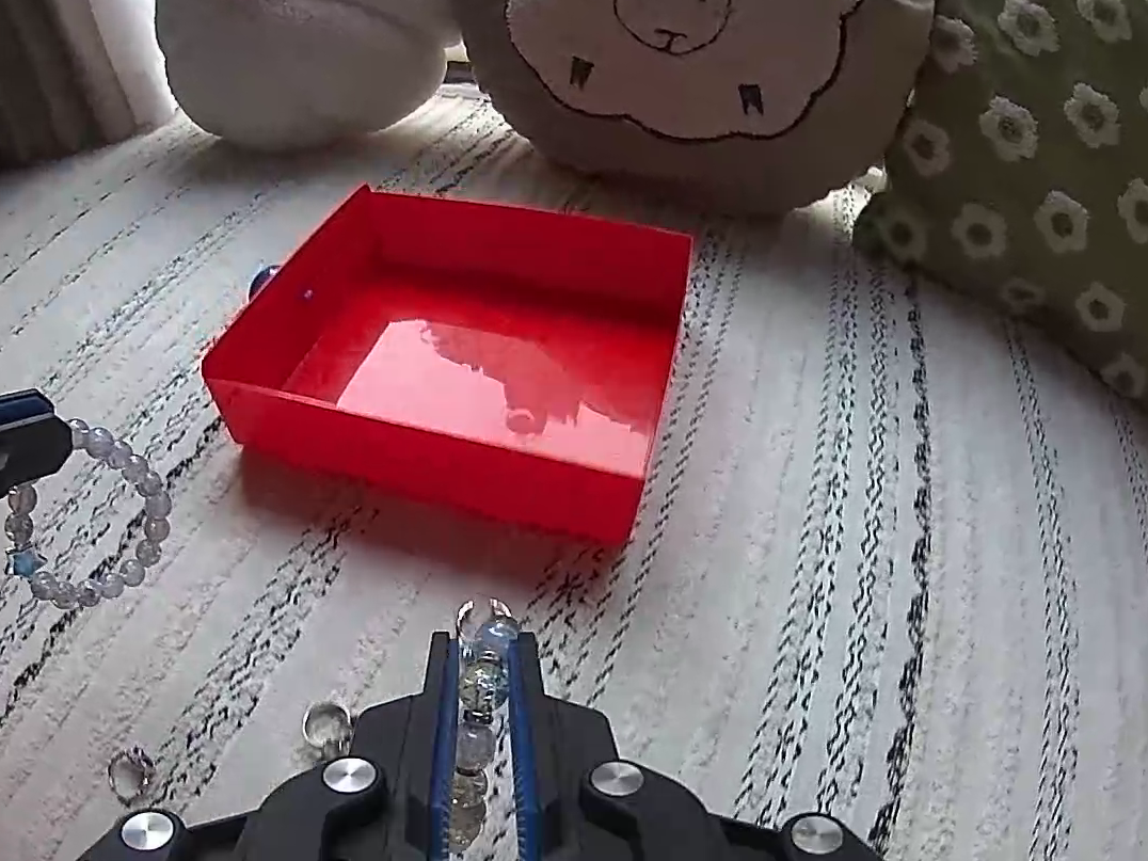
- From this photo, how wide is the red tray at (444,350)?
A. 5.9 cm
B. 21.5 cm
C. 3.1 cm
D. 11.2 cm
- B
- Which of the striped white rug at (919,587) and the red tray at (444,350) is the camera farther from?
A. the red tray
B. the striped white rug
- A
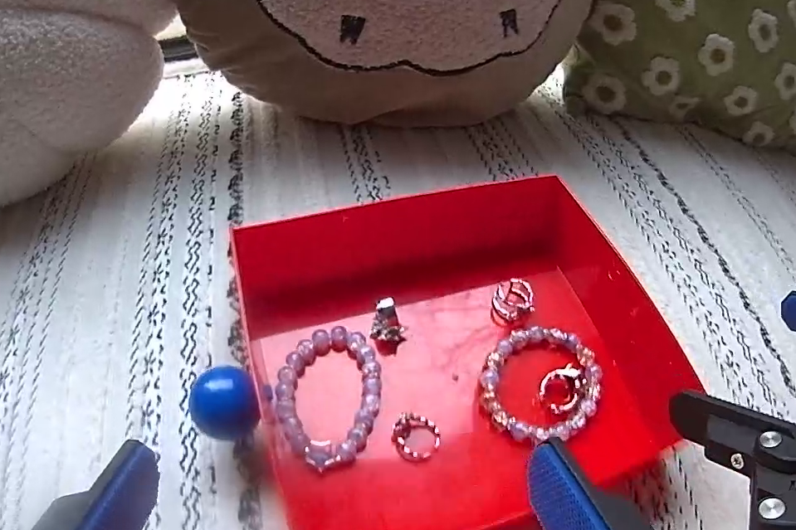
- From this photo, how wide is the blue ball at (224,408)?
A. 6.6 cm
B. 3.0 cm
- B
- Which of the tray at (432,251) and the blue ball at (224,408) is the camera farther from?
A. the tray
B. the blue ball
- A
